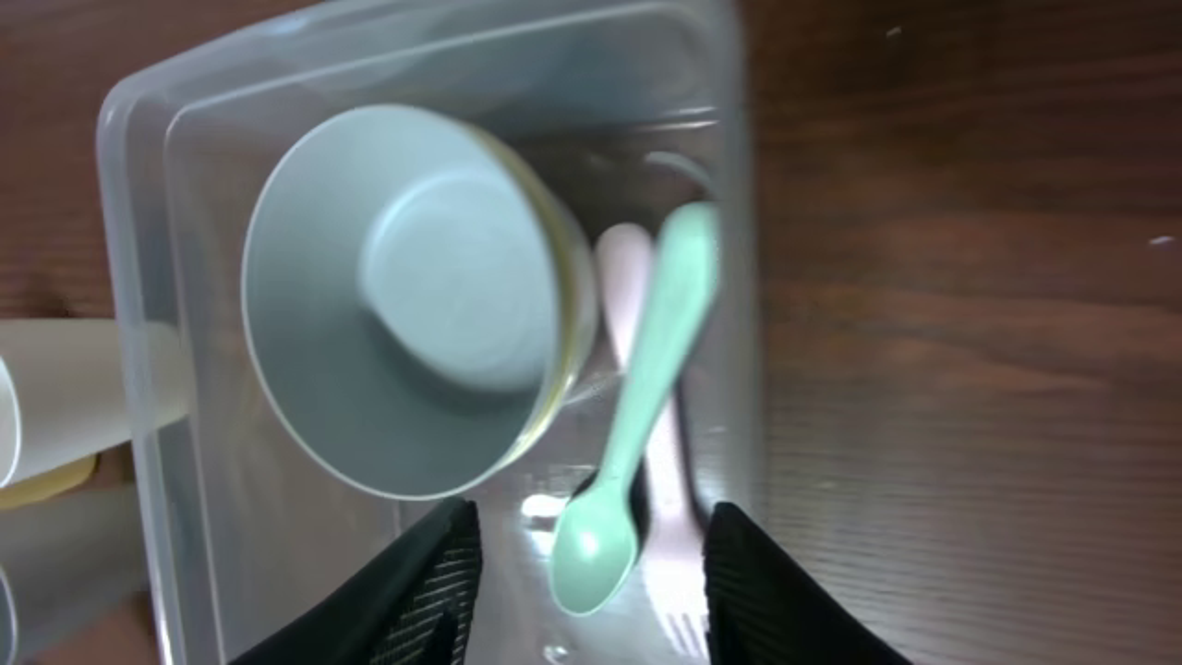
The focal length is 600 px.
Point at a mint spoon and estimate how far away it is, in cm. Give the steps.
Position in the image: (597, 542)
Endpoints: (575, 613), (697, 204)
Size in the image = sqrt((697 - 575)^2 + (613 - 204)^2) = 427 px
Actual size: about 15.9 cm
Distance = focal length * actual size / size in the image = 600 * 15.9 / 427 = 22.3 cm
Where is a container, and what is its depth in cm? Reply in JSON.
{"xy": [601, 82], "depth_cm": 20.7}
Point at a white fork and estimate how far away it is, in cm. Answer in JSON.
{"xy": [671, 560], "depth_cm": 22.1}
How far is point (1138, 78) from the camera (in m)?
0.154
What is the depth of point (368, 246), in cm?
22.4
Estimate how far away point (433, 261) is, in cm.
22.1
